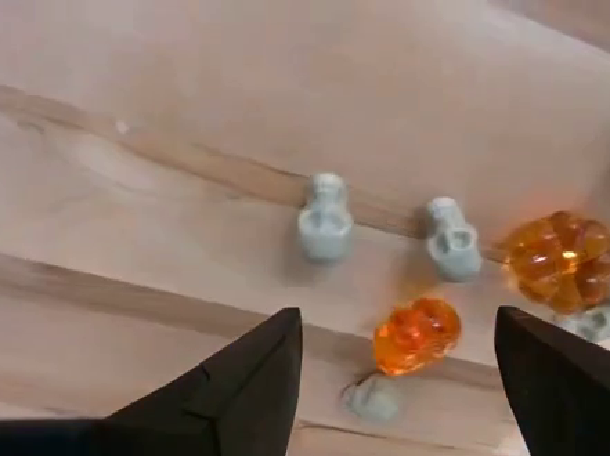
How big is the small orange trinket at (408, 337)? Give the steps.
True size ≈ 2.3 cm
Opposite edges: (375, 353), (457, 315)
Apparent size = √((457 − 375)² + (353 − 315)²) = 90 px
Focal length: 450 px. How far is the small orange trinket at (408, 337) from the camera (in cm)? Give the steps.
Distance = focal length × true size / apparent size = 450 × 2.3 / 90 = 11.5 cm
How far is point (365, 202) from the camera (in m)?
0.100
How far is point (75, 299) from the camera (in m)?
0.115
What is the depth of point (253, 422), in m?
0.072
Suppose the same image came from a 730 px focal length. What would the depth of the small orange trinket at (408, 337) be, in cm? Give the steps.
Distance = focal length × true size / apparent size = 730 × 2.3 / 90 = 18.7 cm
